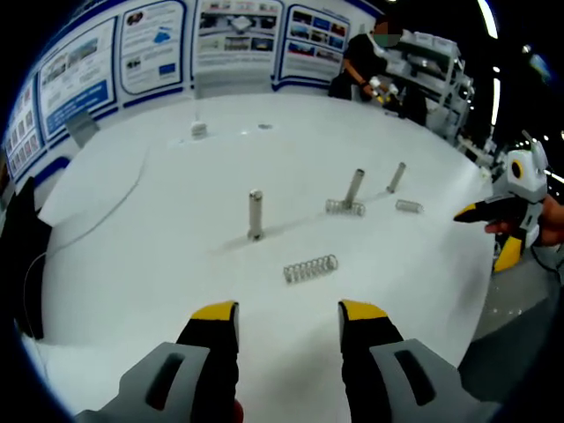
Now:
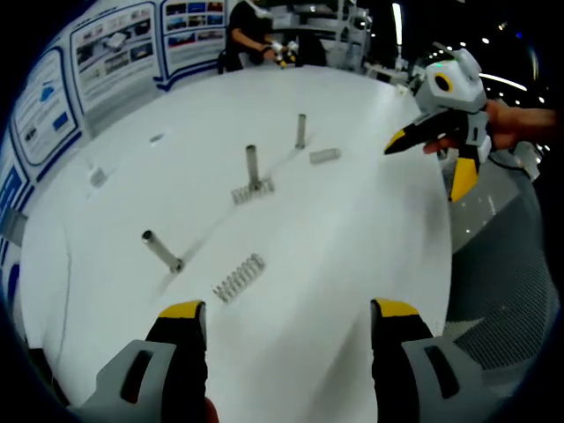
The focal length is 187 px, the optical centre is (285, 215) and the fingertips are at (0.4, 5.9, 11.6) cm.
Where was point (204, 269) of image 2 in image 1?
[282, 249]
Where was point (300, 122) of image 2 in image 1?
[398, 169]
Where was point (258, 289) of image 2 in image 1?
[322, 285]
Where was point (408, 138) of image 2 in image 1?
[476, 212]
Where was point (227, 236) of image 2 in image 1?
[312, 233]
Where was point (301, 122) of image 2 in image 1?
[400, 170]
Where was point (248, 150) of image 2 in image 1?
[358, 172]
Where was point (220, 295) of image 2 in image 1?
[287, 276]
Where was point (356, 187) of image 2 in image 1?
[424, 241]
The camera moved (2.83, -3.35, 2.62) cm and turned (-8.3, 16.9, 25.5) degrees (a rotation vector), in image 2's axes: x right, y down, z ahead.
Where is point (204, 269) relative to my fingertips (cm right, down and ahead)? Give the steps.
Same point in image 1: (282, 249)
Lens distortion: too large to triangulate
Depth by eye ≈ 16.3 cm
Right of the camera ≈ -7.7 cm
Down from the camera ≈ 5.1 cm
Offset = (right, down, depth) - fingertips = (-7.7, 5.1, 16.3) - (0.4, 5.9, 11.6) = (-8.1, -0.8, 4.7) cm
Would the fingertips close on that exact spot? no
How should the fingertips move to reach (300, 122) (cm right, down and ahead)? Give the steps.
Same point in image 1: (398, 169)
Lens distortion: too large to triangulate
Depth by eye ≈ 25.8 cm
Right of the camera ≈ 2.3 cm
Down from the camera ≈ -14.1 cm
Offset = (right, down, depth) - fingertips = (2.3, -14.1, 25.8) - (0.4, 5.9, 11.6) = (1.9, -20.0, 14.2) cm
Would the fingertips close on that exact spot? no
